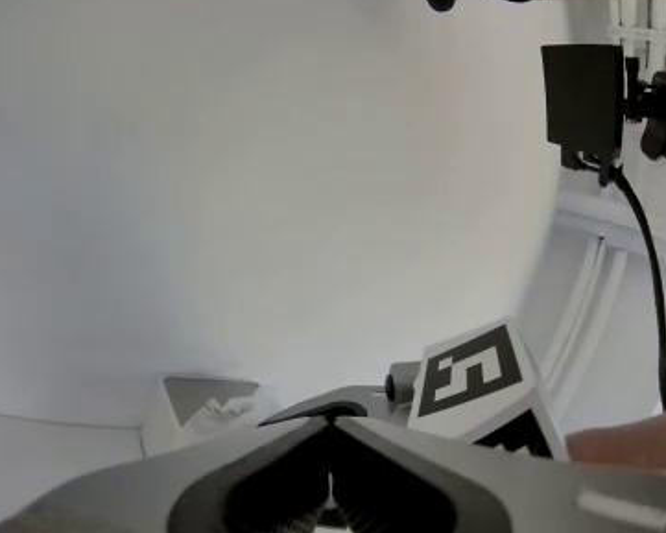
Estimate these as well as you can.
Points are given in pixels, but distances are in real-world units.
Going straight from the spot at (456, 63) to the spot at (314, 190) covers 0.392 meters.
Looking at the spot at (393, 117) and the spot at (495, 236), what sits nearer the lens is the spot at (393, 117).
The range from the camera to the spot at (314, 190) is 0.315 meters.
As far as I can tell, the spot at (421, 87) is 0.382 meters from the camera.
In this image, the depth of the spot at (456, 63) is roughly 0.423 meters.
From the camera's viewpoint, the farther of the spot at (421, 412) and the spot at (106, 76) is the spot at (106, 76).
